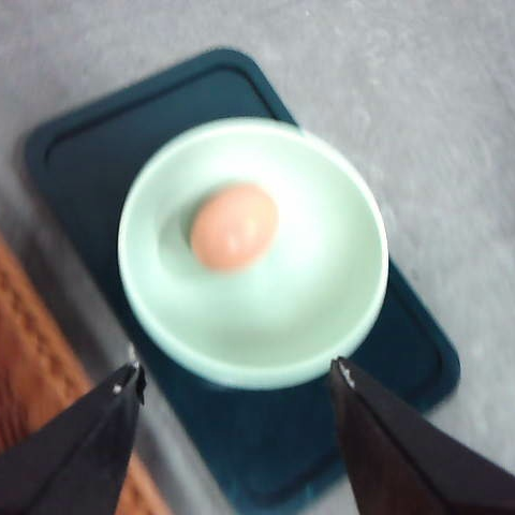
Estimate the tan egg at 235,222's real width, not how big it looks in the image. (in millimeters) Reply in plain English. The width across the tan egg at 235,222 works out to 56 mm.
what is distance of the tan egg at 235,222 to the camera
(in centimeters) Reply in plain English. From the viewpoint of this photo, the tan egg at 235,222 is 27.9 cm away.
